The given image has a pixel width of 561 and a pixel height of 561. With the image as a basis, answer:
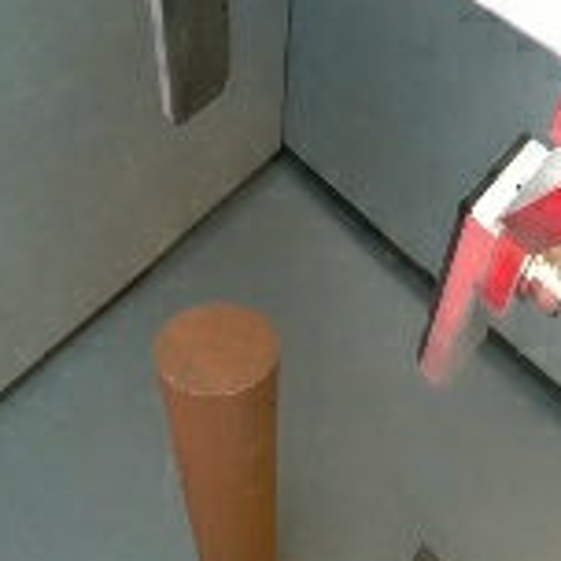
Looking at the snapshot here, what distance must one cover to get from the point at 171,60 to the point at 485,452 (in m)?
0.251

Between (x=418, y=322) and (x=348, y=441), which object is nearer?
(x=348, y=441)

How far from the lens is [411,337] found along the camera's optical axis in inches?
13.61

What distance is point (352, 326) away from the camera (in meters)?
0.349

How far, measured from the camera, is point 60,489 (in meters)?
0.296

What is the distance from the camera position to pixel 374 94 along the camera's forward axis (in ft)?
1.262

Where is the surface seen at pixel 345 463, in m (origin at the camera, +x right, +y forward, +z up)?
(0.034, 0.305, -0.073)

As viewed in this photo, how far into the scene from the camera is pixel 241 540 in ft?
0.699

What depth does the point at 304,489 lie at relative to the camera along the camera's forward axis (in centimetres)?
29.8

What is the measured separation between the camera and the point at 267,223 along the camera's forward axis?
0.391m

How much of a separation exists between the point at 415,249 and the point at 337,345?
0.071 meters

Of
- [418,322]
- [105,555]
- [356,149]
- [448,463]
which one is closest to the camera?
[105,555]

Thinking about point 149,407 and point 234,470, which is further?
point 149,407

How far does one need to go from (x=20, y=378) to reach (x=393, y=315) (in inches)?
8.73

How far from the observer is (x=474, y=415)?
320 mm

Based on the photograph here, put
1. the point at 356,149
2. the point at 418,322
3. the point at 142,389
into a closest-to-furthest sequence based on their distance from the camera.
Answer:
1. the point at 142,389
2. the point at 418,322
3. the point at 356,149

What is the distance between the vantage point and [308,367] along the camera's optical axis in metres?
0.335

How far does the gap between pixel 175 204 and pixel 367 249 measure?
0.413 feet

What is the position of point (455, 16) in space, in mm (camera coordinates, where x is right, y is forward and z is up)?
(107, 361, 121)

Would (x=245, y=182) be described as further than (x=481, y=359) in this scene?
Yes

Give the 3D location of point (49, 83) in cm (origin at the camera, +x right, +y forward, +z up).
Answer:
(-13.1, 32.8, 8.4)

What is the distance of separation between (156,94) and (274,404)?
0.236m

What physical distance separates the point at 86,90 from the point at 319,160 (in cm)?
15.5
